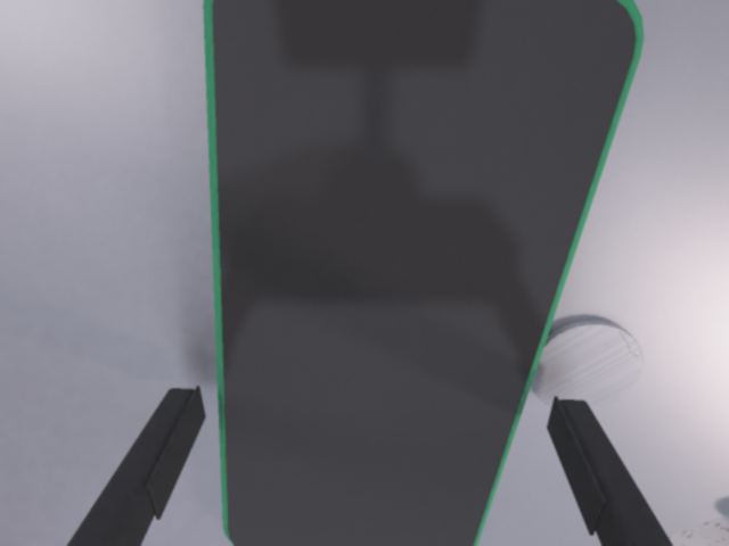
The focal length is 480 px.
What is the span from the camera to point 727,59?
0.084 meters

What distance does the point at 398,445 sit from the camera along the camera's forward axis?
11.6cm

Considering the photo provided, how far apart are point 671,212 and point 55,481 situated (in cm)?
17.1

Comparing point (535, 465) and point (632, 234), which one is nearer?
point (632, 234)

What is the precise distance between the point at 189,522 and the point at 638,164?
0.151 m

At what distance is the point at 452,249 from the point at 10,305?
0.101 m

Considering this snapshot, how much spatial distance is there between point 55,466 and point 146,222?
0.083m

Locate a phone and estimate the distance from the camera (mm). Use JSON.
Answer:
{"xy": [393, 247], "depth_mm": 92}

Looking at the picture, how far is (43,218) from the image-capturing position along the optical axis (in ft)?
0.329

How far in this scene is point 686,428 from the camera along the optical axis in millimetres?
122

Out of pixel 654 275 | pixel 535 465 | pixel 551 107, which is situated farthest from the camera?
pixel 535 465

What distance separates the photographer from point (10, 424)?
0.127 metres

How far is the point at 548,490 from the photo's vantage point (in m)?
0.133

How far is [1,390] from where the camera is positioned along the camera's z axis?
0.399ft

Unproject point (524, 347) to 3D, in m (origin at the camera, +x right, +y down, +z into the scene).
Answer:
(0.034, 0.016, 0.102)

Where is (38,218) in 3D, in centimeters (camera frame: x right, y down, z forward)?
(-6.8, -1.1, 10.0)

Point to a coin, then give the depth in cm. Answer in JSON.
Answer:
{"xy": [588, 364], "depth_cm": 11.1}

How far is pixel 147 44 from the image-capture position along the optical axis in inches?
3.35

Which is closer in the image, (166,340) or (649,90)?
(649,90)
